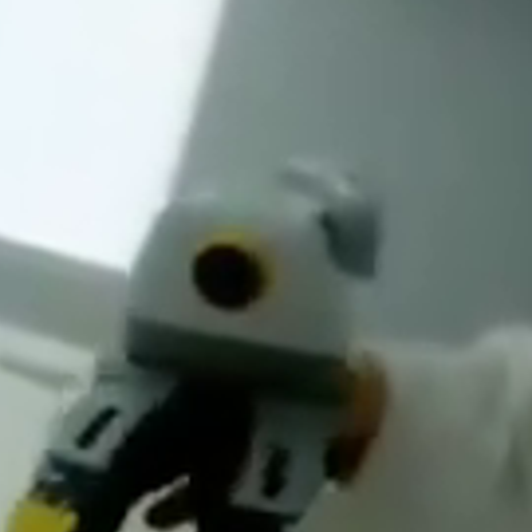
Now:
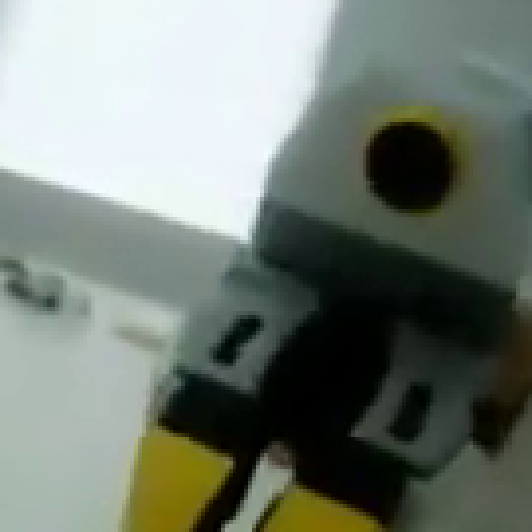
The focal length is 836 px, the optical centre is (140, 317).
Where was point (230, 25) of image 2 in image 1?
[111, 61]
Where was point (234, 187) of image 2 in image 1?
[115, 215]
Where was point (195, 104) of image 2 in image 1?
[76, 139]
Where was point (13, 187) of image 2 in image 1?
out of view
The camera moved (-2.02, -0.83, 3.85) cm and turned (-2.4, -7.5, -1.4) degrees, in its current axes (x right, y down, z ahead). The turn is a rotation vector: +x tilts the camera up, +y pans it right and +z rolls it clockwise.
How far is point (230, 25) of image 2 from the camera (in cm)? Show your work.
Match in image 1: (111, 61)
Lens distortion: too large to triangulate
Estimated depth ≈ 239.8 cm
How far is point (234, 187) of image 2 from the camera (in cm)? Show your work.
Match in image 1: (115, 215)
Lens distortion: small
Without the rotation = (115, 215) rotated by (2.4, 7.5, 1.4) degrees = (228, 179)
Shift in y = 179 - 187 = -8 px, too small to triangulate
Estimated depth ≈ 245.4 cm
